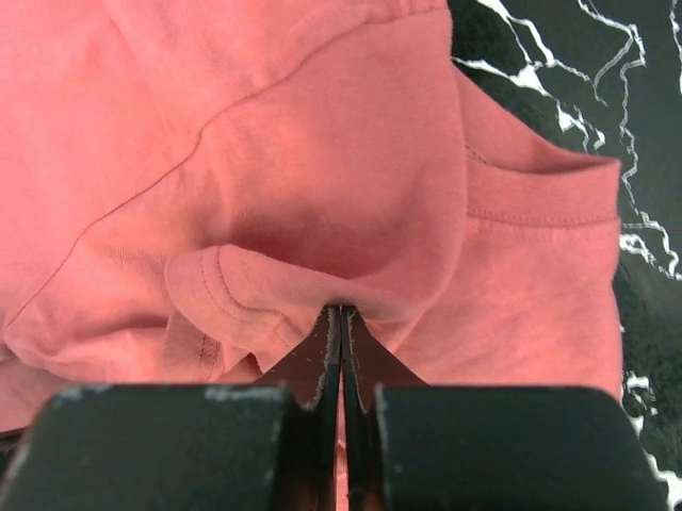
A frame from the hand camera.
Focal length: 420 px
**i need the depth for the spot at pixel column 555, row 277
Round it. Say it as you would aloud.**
Fourteen centimetres

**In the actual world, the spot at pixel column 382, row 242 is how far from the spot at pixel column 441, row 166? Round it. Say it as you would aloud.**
Three centimetres

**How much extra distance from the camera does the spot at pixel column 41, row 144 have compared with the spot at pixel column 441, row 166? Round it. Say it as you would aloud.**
Three centimetres

